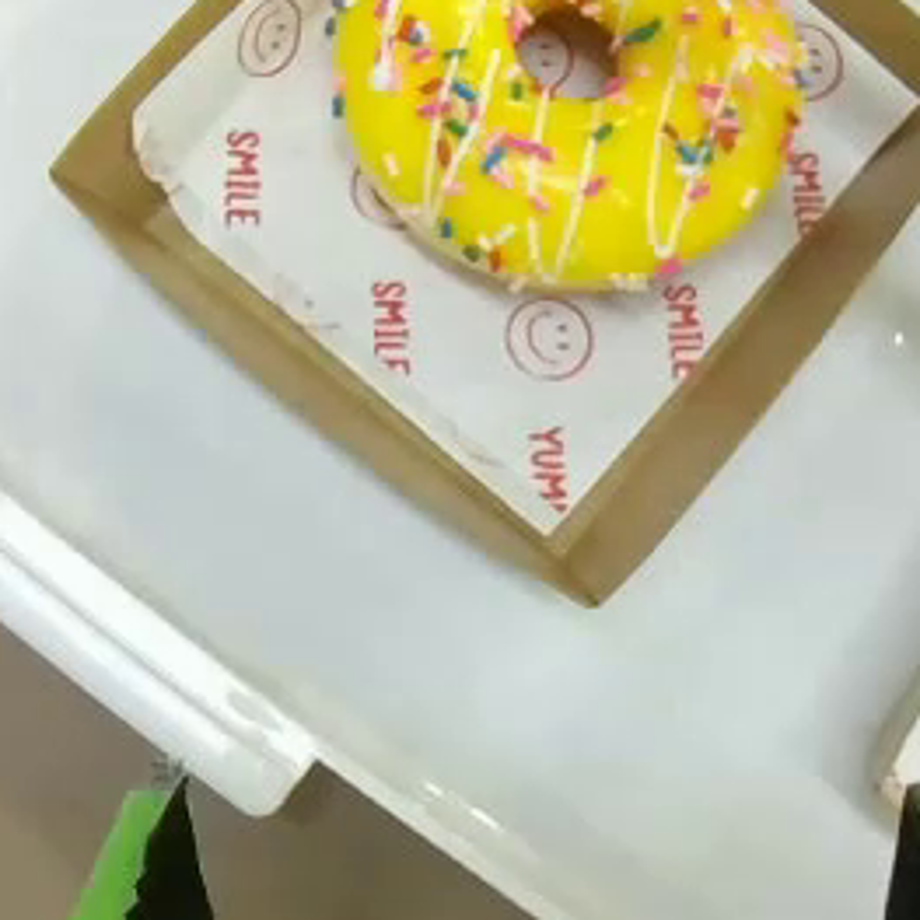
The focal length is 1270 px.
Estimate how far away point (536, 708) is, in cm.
25.0
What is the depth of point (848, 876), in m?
0.25
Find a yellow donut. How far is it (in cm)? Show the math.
Location: (561, 194)
Edges: (337, 73), (795, 73)
Span in the image = 795 − 337 = 458 px
True span ≈ 9.0 cm
Depth = focal length × true span / span in the image = 1270 × 9.0 / 458 = 25.0 cm
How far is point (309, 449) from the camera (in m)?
0.25
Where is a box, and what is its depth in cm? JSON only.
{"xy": [701, 425], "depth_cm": 25.1}
